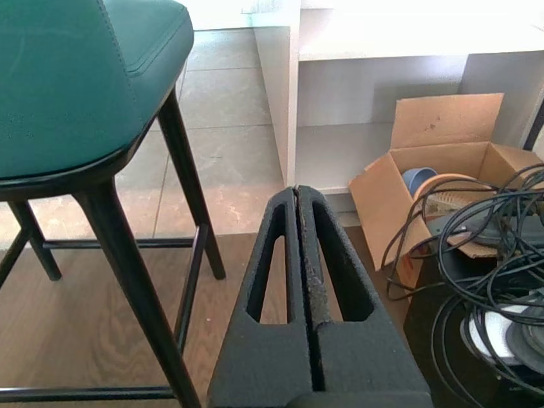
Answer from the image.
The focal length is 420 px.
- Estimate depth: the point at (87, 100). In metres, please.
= 0.320
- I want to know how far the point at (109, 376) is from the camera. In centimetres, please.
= 76.6
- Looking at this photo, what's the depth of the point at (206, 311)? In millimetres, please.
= 880
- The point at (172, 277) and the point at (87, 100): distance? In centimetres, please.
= 69.0
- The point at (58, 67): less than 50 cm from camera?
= yes
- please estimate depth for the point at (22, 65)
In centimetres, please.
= 27.9
